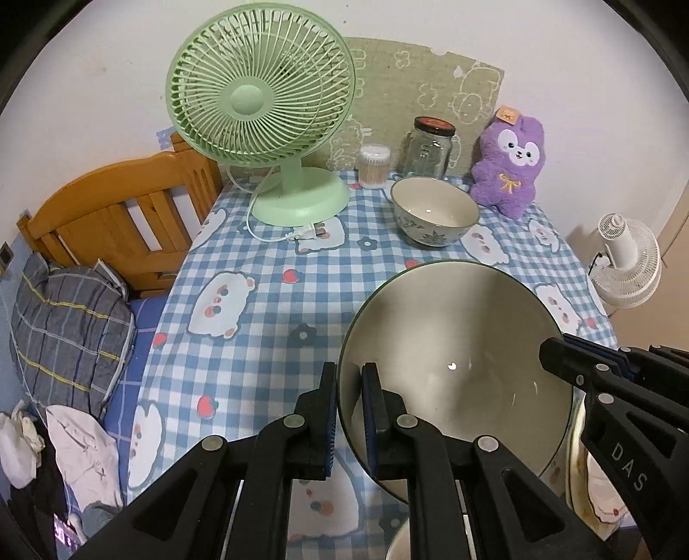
(1) Is the big bowl located at column 457, row 362 at less than 0.4 meters from the camera?
Solution: Yes.
(2) How far away from the viewer does the checked table located at column 267, row 310 sit?
Solution: 0.295 meters.
(3) How far is pixel column 172, row 179 from where the picture was taken?
Solution: 0.422 meters.
(4) closer one? pixel column 289, row 393 / pixel column 381, row 117
Solution: Pixel column 289, row 393.
(5) For this image, determine the depth of pixel column 444, row 294.
Solution: 0.143 meters.
(6) Camera-to-pixel column 334, row 322 range?
Solution: 0.288 meters.
